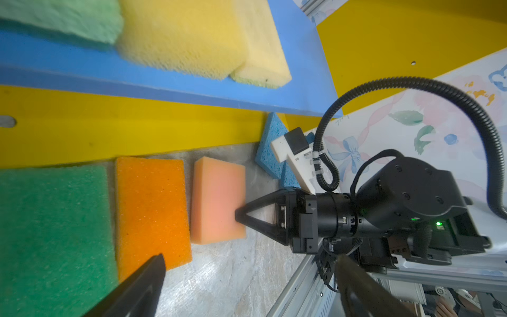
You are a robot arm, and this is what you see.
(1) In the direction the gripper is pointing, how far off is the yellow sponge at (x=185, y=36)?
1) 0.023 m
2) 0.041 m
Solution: 2
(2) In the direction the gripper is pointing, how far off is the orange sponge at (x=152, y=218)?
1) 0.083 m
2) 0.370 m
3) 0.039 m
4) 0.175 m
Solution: 1
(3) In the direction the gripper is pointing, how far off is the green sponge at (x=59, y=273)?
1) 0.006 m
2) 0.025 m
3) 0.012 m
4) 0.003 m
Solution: 2
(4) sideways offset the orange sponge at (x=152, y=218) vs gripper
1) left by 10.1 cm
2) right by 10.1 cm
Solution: 1
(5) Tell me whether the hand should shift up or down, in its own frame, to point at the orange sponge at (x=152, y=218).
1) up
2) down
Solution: 2
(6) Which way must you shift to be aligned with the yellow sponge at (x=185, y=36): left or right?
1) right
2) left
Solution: 2
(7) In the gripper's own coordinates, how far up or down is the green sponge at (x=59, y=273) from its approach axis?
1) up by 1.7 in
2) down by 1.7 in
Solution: 2
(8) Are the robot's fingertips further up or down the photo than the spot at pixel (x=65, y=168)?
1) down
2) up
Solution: 1
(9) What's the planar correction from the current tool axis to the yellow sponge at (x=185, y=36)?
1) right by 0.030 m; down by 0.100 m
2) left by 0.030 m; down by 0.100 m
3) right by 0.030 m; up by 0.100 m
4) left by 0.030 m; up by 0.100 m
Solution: 4
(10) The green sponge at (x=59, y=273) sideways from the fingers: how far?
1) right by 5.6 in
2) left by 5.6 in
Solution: 2
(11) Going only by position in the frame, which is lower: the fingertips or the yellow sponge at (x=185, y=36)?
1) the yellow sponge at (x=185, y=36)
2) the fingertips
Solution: 2
